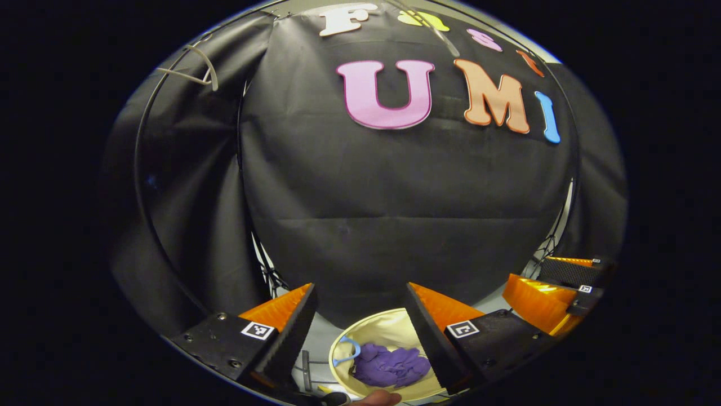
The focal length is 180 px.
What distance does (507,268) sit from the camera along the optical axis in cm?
57.3

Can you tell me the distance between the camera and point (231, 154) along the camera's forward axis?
456 millimetres

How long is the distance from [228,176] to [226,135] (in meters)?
0.154

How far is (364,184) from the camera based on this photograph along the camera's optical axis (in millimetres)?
505

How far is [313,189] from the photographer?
511mm

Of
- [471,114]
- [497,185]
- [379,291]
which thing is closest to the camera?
[471,114]

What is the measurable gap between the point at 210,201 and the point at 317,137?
0.385m

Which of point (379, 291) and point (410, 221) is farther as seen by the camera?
point (379, 291)

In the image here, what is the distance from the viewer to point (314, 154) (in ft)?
1.595

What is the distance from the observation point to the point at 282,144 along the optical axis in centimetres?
47.5

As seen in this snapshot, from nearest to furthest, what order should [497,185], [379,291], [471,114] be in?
1. [471,114]
2. [497,185]
3. [379,291]

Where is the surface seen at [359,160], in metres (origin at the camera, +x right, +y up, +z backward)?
(-0.003, 0.145, -0.491)

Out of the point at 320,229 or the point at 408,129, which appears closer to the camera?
the point at 408,129

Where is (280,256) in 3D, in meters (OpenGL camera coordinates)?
(-0.284, -0.205, -0.578)

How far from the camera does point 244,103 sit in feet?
1.369

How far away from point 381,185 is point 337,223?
179 millimetres

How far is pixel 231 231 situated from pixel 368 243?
1.428ft

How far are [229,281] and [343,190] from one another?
472mm

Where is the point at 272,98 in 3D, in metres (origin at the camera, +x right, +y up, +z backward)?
(-0.279, 0.388, -0.425)

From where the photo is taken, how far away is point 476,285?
0.602m

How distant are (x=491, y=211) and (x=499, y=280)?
45.6 cm

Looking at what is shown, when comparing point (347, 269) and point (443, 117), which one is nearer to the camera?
point (443, 117)

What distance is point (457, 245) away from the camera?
0.534 metres
